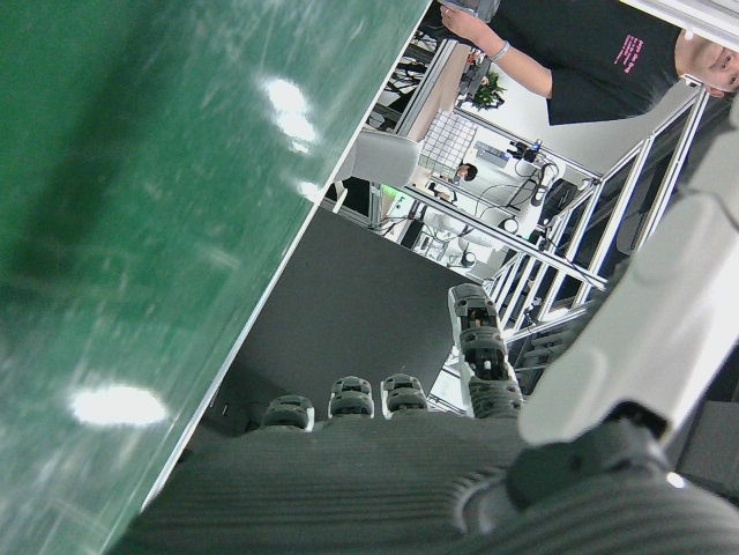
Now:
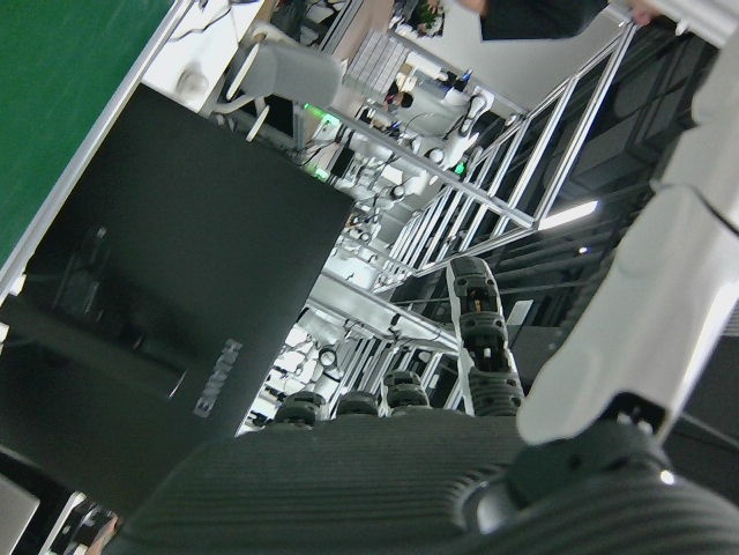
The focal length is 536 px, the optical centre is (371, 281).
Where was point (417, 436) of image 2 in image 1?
on the gripper
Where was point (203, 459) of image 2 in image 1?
on the gripper
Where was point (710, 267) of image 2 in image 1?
moved
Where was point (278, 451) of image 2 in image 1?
on the gripper
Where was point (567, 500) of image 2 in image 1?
on the gripper
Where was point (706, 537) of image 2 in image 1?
on the gripper
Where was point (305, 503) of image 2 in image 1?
on the gripper
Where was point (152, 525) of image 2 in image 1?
on the gripper
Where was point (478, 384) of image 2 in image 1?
on the gripper
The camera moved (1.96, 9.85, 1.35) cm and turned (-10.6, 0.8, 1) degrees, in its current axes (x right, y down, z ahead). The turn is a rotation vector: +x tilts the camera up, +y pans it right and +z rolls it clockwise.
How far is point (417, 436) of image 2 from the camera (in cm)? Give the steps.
Match in image 1: it moves with the camera, so can't triangulate
Estimated depth: about 9.1 cm
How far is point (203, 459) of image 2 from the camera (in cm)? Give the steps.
Match in image 1: it moves with the camera, so can't triangulate
Estimated depth: about 8.8 cm
